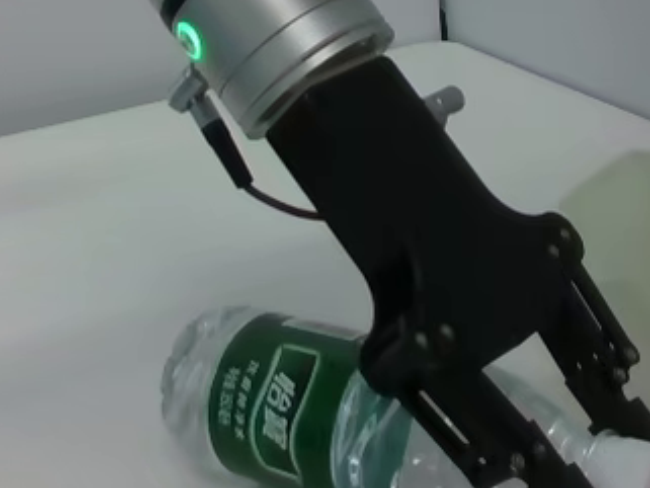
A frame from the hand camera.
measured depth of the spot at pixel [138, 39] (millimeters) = 893
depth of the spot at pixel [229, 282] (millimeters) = 610
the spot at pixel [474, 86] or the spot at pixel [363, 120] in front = spot at pixel [363, 120]
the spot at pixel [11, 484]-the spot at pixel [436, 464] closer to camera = spot at pixel [436, 464]
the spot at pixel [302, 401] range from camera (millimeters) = 409
